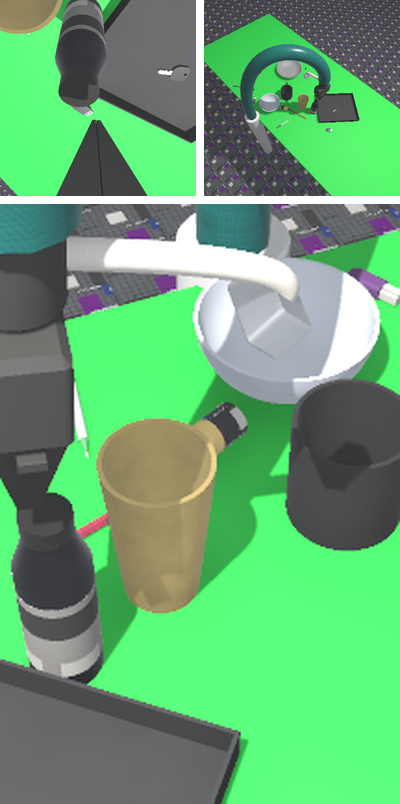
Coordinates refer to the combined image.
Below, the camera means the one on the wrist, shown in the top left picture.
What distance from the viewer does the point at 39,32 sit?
0.26 meters

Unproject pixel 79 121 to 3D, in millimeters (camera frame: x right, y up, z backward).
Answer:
(-35, -43, -388)

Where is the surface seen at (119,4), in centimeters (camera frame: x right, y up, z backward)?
(2.4, 10.7, -24.2)

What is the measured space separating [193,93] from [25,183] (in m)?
0.49

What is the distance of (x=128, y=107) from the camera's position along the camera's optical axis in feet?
1.12

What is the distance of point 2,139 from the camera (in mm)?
424

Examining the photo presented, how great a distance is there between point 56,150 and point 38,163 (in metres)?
0.08

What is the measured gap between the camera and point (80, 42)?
164 millimetres

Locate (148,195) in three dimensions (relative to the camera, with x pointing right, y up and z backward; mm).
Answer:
(147, -286, -631)

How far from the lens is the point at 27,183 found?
57.2 centimetres

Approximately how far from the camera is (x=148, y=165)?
506 mm

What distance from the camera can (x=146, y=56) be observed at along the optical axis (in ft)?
0.95

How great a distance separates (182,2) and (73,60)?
162 mm

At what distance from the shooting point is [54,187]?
1.930 feet

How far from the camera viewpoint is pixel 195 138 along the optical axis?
0.39 m
